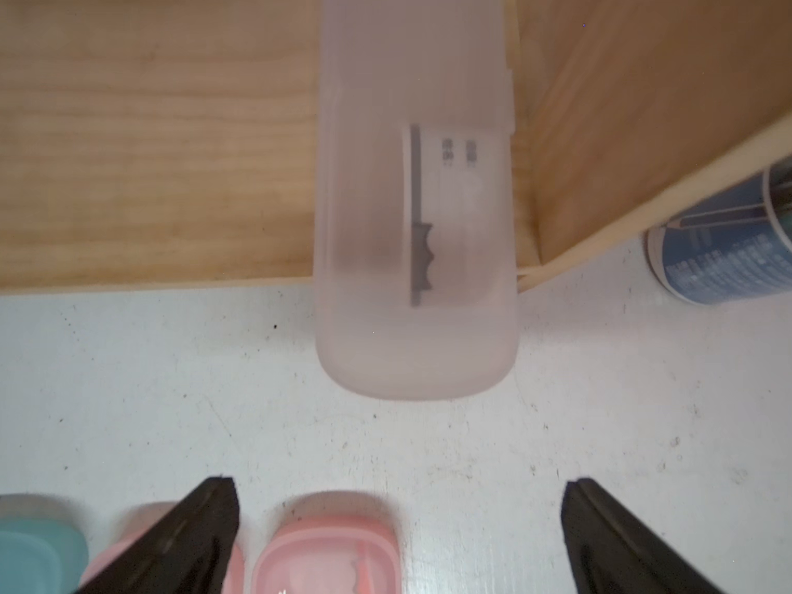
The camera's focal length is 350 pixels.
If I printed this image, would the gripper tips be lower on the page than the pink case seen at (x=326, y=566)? no
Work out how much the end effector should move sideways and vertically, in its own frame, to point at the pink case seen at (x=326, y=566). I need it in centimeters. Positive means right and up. [-4.1, -10.4]
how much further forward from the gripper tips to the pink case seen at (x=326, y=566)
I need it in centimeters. 4.0
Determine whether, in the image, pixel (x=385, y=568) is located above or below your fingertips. below
